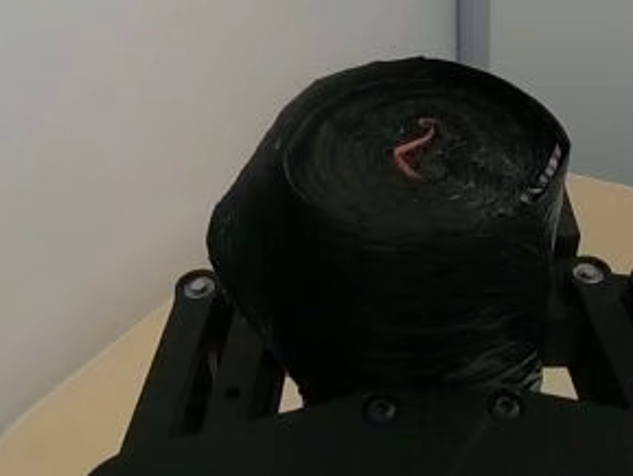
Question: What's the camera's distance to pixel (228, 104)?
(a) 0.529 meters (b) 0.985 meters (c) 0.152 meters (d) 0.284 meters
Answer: a

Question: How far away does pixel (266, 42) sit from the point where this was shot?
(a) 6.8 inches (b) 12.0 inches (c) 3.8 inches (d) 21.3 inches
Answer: d

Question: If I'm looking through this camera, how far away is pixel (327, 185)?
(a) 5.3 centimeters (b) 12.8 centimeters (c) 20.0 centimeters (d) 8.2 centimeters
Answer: b

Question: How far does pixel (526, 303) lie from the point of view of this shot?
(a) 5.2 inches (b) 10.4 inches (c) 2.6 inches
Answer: a

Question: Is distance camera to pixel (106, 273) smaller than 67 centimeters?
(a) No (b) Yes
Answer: b

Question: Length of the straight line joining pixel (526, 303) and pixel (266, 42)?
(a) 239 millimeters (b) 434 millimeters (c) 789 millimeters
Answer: b

